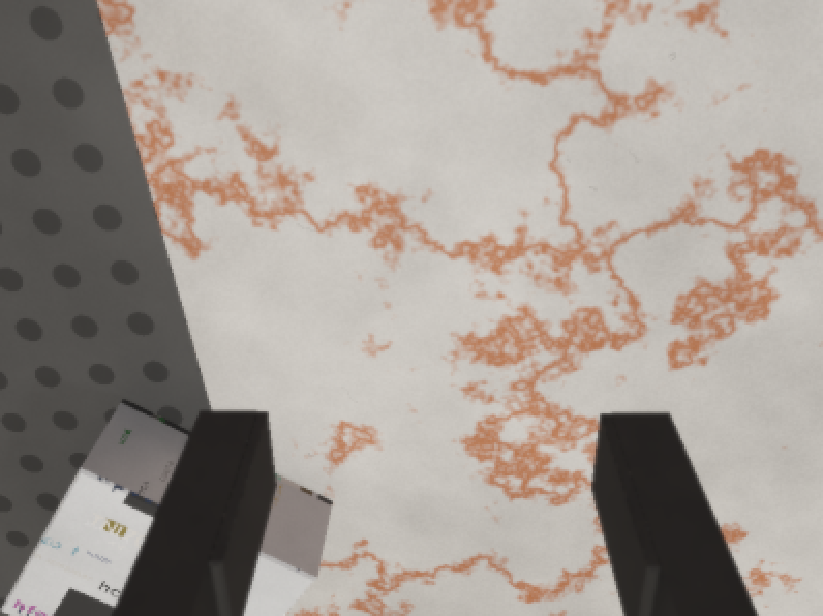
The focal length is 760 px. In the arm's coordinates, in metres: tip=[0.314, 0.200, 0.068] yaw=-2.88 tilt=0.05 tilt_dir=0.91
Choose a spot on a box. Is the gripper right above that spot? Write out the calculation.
Box: at (118, 521)
Where the gripper would land: (445, 222)
Gap right in the image ≈ -0.086 m
Gap up in the image ≈ -0.076 m
Image right, in the arm's axes = (cos(yaw), sin(yaw)) = (cos(-2.88), sin(-2.88)) = (-0.966, -0.259)
Image up, in the arm's axes = (-sin(yaw), cos(yaw)) = (0.259, -0.966)
Move = gap right × image right + gap up × image up = -0.086 × (-0.966, -0.259) + (-0.076) × (0.259, -0.966) = (0.063, 0.096) m
New position = tip + move = (0.314, 0.200) + (0.063, 0.096) = (0.377, 0.296) m
Distance to move = √(0.063² + 0.096²) = 0.115 m
Lined up (within 0.02 m)? 0.115 ≥ 0.02, so no
